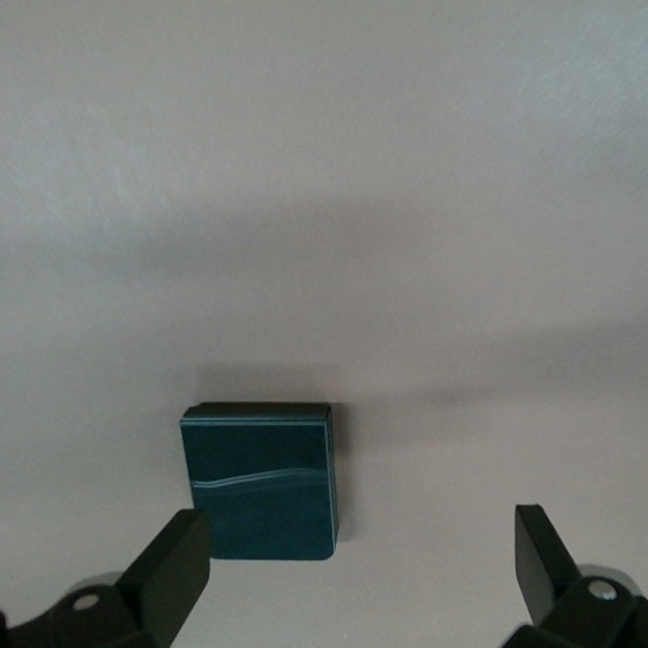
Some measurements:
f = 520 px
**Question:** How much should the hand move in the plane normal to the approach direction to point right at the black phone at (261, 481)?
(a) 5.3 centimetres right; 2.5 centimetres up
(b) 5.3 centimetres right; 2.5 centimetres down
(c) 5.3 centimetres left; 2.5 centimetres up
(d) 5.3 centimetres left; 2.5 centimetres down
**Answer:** d

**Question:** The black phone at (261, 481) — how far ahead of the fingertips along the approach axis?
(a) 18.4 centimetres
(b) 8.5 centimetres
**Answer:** b

